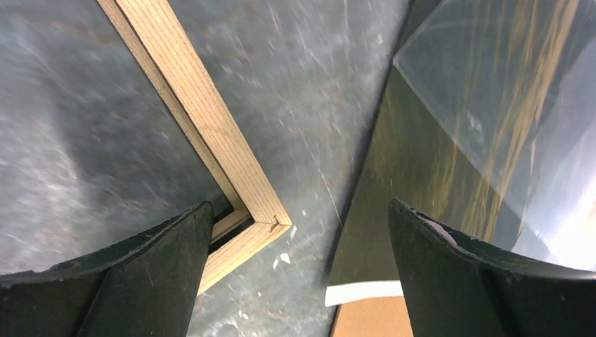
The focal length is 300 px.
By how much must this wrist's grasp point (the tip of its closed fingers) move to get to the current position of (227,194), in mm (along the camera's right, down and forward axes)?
(-36, -6, 4)

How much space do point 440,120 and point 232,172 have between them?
0.154 m

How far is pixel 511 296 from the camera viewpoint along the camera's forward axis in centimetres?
6.1

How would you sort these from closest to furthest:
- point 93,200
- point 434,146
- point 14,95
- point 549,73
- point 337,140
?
point 14,95, point 93,200, point 337,140, point 434,146, point 549,73

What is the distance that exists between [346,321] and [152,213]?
0.159 meters

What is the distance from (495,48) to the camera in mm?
224

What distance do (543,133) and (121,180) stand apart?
0.350 meters

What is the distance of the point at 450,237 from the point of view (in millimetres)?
96

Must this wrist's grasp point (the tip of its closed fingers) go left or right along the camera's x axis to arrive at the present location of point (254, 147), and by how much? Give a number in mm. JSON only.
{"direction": "left", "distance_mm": 23}

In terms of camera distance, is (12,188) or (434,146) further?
(434,146)

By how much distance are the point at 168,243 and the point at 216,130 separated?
5.3 cm

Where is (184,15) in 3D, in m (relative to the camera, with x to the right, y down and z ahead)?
(-0.050, -0.065, 0.126)

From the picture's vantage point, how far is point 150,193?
139 millimetres

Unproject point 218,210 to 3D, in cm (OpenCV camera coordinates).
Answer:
(-4.3, 2.1, 15.6)

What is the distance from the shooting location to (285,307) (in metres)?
0.195

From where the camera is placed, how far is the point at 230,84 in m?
0.143

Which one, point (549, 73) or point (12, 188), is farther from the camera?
point (549, 73)

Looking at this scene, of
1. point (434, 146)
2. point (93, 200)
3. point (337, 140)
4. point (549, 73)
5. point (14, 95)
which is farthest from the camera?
point (549, 73)

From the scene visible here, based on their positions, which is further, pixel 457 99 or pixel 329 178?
pixel 457 99

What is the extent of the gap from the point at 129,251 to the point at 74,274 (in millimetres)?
21

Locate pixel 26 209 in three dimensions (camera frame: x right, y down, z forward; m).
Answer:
(-0.109, 0.016, 0.118)

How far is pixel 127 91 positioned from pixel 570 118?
38.8 cm

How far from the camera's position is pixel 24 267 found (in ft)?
0.404

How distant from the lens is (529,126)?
0.897ft

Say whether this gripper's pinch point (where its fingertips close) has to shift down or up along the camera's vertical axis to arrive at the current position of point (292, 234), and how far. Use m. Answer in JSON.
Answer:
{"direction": "down", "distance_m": 0.021}

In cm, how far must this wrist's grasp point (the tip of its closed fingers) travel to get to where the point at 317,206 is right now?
3.9

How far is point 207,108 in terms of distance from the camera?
0.417 feet
